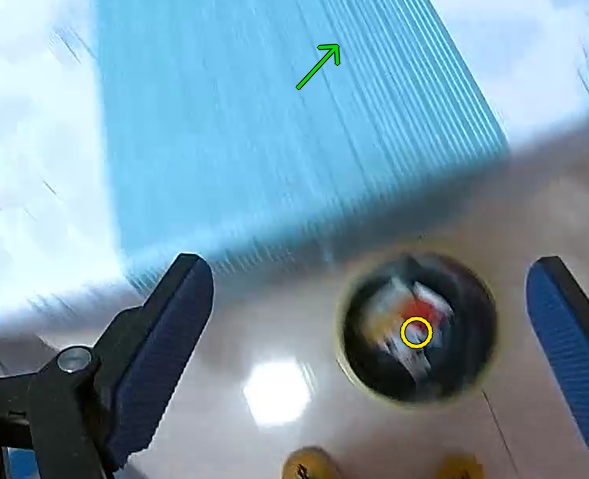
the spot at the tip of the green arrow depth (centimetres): 29.1
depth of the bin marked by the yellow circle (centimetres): 81.5
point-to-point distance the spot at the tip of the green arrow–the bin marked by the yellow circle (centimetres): 62.4
